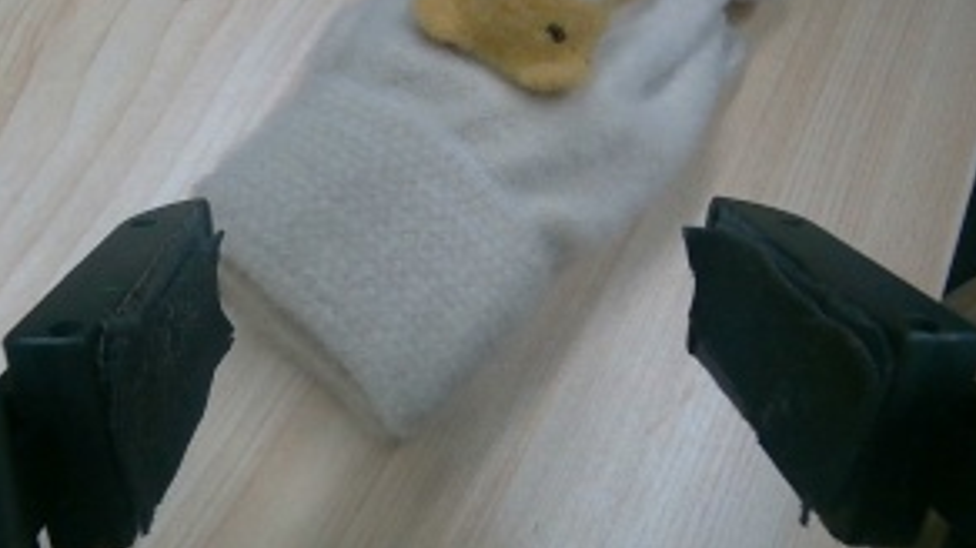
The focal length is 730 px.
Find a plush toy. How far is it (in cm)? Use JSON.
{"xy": [523, 5], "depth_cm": 15.6}
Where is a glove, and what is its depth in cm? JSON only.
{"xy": [422, 185], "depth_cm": 16.6}
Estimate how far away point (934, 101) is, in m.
0.228
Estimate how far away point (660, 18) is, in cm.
19.1
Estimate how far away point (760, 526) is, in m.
0.176
